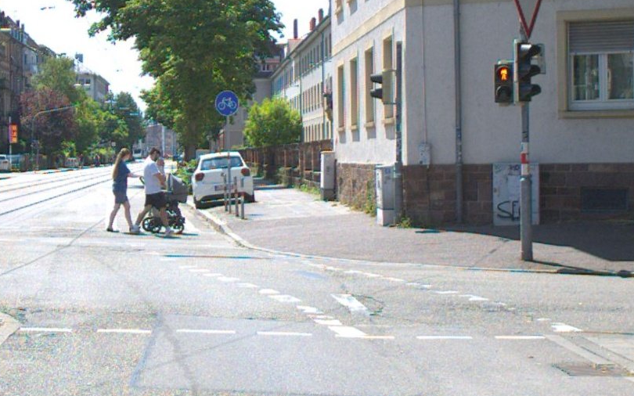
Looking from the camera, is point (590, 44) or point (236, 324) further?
point (590, 44)

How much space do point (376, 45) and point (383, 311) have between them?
14887 millimetres

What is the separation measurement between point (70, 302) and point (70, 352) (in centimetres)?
331

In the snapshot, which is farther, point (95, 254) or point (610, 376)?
point (95, 254)

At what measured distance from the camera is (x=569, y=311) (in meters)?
12.7

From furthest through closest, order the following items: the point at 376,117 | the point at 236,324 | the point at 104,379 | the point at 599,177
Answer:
the point at 376,117, the point at 599,177, the point at 236,324, the point at 104,379

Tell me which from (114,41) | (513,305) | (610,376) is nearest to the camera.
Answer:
(610,376)

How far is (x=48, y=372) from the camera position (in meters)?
9.04

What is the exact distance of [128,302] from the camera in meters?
12.7

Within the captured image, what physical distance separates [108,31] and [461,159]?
147ft

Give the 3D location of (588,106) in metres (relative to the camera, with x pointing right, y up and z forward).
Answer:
(4.81, 1.56, 22.94)

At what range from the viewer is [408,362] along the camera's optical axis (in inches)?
387

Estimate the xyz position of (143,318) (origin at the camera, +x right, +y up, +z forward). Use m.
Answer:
(-1.62, -1.08, 11.78)

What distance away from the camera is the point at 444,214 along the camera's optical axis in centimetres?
2342

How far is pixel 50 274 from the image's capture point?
15.9 m

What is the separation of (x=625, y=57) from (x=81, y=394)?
1678 cm

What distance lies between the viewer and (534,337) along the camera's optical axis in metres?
11.2

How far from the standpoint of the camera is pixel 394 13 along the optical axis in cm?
2461

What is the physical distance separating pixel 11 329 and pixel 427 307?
14.2ft

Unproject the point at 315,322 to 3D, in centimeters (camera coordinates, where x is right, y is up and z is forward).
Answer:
(-2, -111, 1186)

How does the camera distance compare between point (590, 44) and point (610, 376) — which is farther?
point (590, 44)

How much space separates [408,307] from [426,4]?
443 inches

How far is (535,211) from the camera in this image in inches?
894
